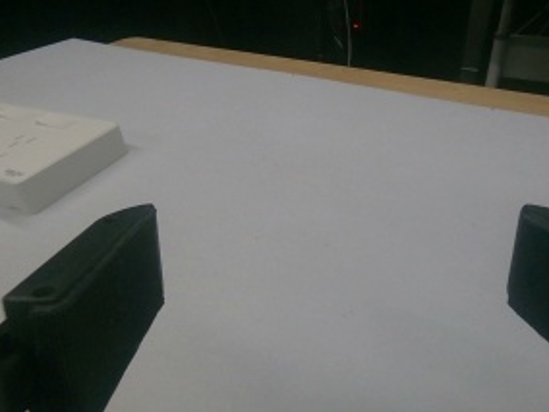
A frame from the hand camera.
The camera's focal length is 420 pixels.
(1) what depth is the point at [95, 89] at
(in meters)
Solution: around 0.450 m
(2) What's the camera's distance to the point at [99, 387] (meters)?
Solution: around 0.069 m
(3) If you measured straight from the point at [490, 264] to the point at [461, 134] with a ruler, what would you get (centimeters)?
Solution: around 14.2 cm
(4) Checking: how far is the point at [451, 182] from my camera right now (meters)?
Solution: around 0.263 m
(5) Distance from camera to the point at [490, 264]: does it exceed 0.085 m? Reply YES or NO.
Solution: YES
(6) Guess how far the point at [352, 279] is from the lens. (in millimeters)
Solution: around 203 mm
